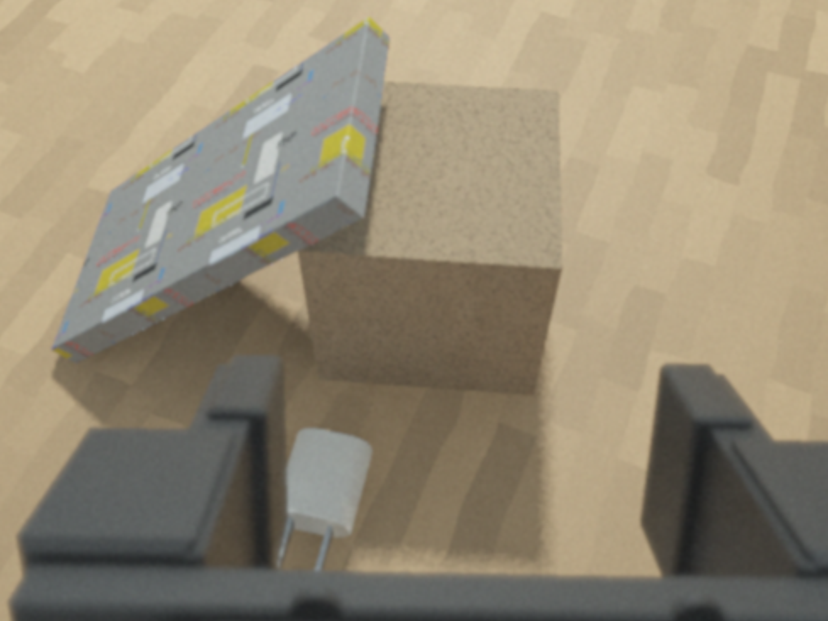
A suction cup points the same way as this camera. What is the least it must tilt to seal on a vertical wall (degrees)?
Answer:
55
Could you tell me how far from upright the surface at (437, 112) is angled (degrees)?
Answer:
90
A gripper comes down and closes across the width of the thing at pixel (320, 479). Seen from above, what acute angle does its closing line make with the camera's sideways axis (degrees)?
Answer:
12
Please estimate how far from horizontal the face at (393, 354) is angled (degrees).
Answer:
90
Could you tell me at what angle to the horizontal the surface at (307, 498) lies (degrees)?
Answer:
0
